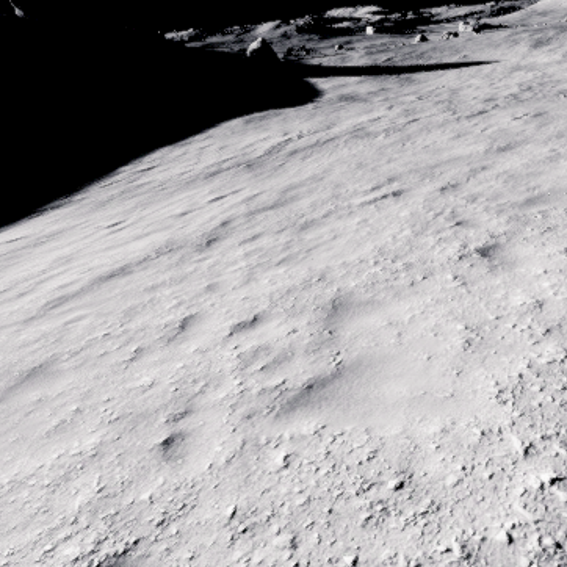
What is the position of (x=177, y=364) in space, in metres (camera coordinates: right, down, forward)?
(-1.28, 0.93, 6.02)

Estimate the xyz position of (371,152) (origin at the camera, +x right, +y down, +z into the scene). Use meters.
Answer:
(2.74, -4.19, 15.78)

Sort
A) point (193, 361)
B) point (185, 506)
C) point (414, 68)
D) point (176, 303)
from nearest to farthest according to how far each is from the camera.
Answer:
point (185, 506) → point (193, 361) → point (176, 303) → point (414, 68)

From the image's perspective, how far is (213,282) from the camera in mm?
8597

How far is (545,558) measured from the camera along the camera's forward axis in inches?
115

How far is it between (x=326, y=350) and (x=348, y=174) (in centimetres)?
905

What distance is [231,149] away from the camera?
2371 centimetres

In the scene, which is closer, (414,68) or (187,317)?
(187,317)

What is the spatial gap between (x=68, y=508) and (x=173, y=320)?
3.60 metres

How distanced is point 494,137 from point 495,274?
922 centimetres

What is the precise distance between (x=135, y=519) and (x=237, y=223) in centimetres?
884

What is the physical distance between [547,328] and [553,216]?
11.1ft

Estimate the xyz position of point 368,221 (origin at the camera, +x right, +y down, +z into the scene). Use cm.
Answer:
(157, -122, 961)

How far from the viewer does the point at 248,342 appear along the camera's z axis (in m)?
6.14

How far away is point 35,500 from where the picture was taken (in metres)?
4.13

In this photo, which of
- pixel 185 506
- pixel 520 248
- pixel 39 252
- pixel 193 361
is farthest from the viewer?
pixel 39 252

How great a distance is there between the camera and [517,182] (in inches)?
383

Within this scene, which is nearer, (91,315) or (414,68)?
(91,315)

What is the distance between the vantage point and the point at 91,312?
8.58 metres

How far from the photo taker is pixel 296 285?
7.47 meters

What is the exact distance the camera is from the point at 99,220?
1660cm

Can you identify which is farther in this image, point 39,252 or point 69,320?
point 39,252

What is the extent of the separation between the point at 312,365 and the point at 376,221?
16.0ft
